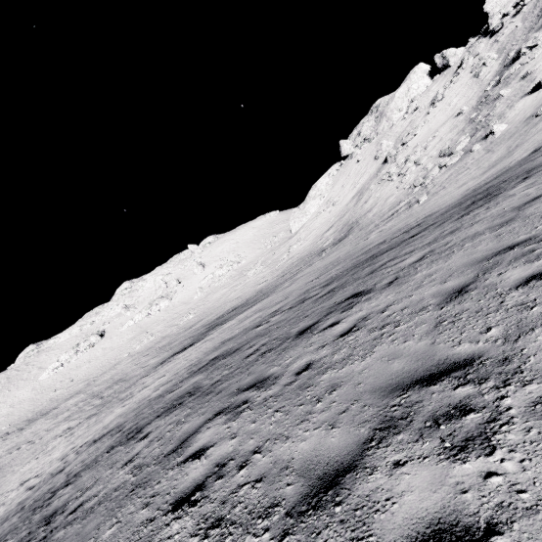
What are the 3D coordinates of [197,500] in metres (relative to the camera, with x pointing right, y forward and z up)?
(-0.93, 3.77, -2.88)

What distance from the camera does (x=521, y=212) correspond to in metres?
8.13

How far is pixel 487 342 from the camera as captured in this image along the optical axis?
3578mm

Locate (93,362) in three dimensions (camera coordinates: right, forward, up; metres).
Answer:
(-31.86, 55.52, -16.54)

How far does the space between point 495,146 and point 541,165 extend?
1202 cm

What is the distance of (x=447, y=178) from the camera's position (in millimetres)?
24600

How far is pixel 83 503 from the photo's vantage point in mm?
6494

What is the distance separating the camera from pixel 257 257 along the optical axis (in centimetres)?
5949

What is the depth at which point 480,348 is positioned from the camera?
3.54 meters

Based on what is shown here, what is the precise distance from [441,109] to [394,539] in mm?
45174

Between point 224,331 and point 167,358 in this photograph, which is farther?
point 167,358

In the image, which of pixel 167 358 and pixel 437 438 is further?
pixel 167 358

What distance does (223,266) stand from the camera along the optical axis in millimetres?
63041

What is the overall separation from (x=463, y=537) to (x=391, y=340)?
332 cm

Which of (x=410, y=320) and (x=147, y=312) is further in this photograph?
(x=147, y=312)

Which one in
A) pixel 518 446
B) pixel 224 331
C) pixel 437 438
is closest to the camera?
pixel 518 446

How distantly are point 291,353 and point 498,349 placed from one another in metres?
4.54

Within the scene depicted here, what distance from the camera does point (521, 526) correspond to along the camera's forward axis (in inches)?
68.0

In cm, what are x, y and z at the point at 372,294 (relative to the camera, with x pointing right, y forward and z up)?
(269, 828, -66)

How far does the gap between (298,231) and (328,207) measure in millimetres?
7118

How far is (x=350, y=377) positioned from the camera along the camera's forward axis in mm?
4587

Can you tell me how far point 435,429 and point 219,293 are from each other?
52.9 meters

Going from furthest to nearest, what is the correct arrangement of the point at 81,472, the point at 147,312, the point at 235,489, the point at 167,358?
the point at 147,312 > the point at 167,358 > the point at 81,472 > the point at 235,489
